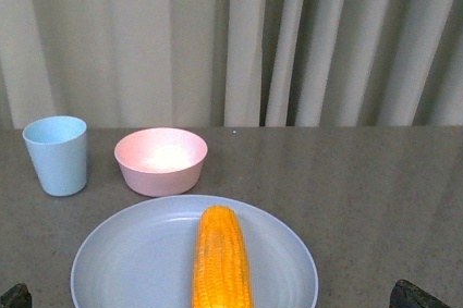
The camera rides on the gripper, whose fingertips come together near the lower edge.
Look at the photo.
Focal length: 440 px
Q: Is the corn less than 19 cm away from the gripper tips or not?
A: no
Q: The plate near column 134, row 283 — depth?
A: 41.3 cm
Q: Sideways adjustment for the plate?
A: left 4.6 cm
